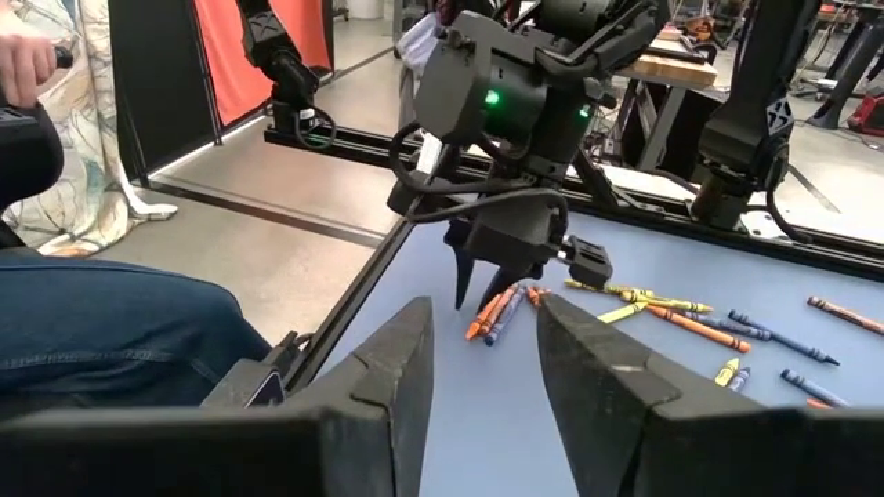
1. hey, is the gripper to the right of the orange crayon at pixel (720, 337) right now?
A: No B: Yes
A
2. Does the blue crayon at pixel (815, 391) have to shift right or left so it's in the horizontal middle of the photo?
A: left B: right
A
3. The yellow crayon at pixel (732, 365) left of the jaws?
A: No B: Yes
A
4. If we drive the gripper forward 10 centimeters, do the fingertips go past the point where they'd be even with the blue crayon at pixel (815, 391)?
A: Yes B: No
B
5. Up or down: which image direction moves the gripper toward the orange crayon at pixel (720, 337)?
A: down B: up
A
6. In the photo, which way is away from the yellow crayon at pixel (732, 365) for the gripper, vertically speaking?
A: down B: up
B
